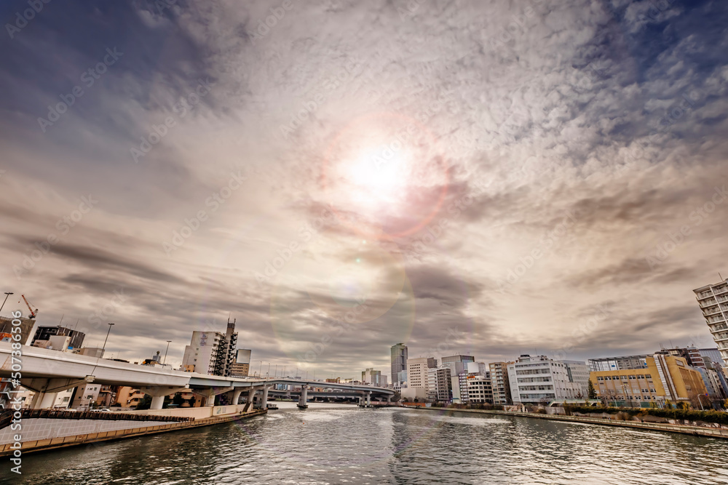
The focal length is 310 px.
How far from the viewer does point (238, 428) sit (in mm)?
64125

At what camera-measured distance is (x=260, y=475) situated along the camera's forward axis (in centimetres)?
2938

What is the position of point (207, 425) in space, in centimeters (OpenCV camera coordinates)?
(-3303, 3865, 6656)

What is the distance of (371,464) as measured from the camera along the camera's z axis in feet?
115

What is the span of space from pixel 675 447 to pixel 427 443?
111 feet

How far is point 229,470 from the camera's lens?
3056cm

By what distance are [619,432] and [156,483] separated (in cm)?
7763

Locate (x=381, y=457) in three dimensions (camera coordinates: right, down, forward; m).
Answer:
(2.14, 26.87, 39.38)

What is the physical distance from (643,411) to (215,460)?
8922cm

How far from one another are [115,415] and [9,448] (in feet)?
47.9

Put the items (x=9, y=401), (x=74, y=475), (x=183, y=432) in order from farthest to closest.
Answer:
(x=183, y=432), (x=9, y=401), (x=74, y=475)

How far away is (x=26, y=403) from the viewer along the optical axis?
65.8m

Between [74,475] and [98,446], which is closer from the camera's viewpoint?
[74,475]

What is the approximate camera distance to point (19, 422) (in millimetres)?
31672

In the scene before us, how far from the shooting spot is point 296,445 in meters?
45.8

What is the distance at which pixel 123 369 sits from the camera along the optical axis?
49.7m

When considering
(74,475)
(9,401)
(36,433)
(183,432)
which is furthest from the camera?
(183,432)

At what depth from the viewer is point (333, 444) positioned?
47.3m

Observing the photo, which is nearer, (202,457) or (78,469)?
(78,469)

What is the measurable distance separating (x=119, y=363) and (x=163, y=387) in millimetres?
17032

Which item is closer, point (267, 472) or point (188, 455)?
point (267, 472)

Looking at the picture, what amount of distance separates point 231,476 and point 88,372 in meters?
29.7

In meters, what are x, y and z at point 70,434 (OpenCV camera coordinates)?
(-34.95, 22.87, 37.44)
